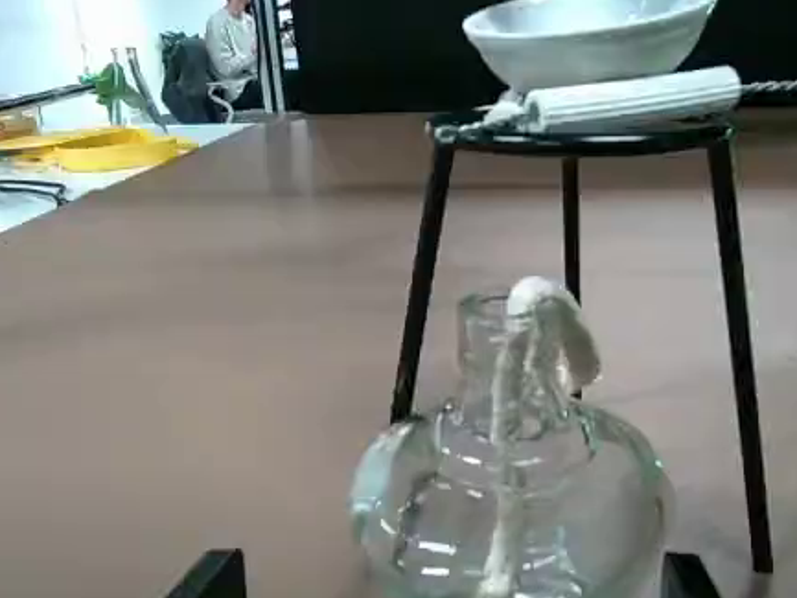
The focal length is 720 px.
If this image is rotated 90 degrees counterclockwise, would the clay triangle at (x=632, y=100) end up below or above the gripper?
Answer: above
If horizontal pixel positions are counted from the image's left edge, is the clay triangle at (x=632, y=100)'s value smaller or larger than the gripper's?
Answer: larger
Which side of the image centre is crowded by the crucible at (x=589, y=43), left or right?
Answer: right
